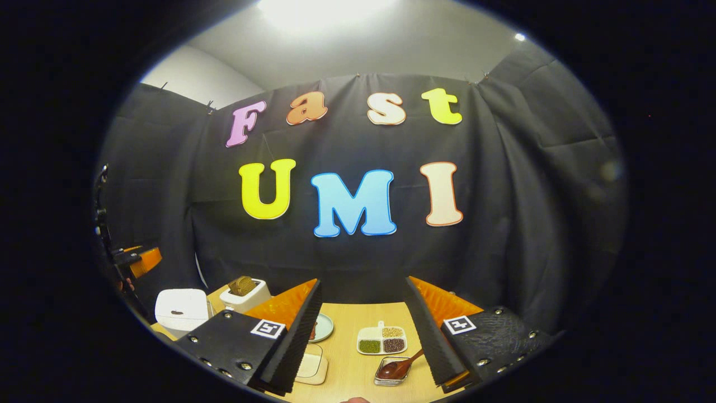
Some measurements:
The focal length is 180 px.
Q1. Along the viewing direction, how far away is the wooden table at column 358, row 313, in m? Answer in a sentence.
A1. It's roughly 0.676 meters from the lens.

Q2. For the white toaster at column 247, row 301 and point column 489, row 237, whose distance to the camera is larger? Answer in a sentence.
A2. I think point column 489, row 237.

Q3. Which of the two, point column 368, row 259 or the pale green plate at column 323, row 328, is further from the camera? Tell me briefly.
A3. point column 368, row 259

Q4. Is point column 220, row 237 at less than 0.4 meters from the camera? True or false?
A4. False.

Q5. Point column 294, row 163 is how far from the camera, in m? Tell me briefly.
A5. About 0.814 meters.

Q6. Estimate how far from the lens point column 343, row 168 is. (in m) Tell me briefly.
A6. 0.807 meters or so.

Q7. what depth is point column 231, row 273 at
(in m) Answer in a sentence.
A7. It's 0.797 meters away.

